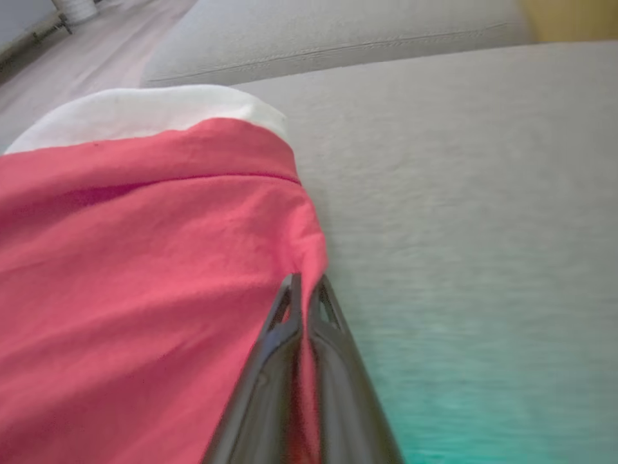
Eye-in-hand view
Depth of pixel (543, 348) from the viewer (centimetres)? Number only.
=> 10.2
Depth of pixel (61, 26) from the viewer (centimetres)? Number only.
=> 236.3
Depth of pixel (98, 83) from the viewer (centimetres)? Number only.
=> 161.6
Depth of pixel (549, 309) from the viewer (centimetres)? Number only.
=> 11.0
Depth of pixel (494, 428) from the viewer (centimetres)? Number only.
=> 8.9
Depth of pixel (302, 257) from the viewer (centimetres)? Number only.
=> 11.5
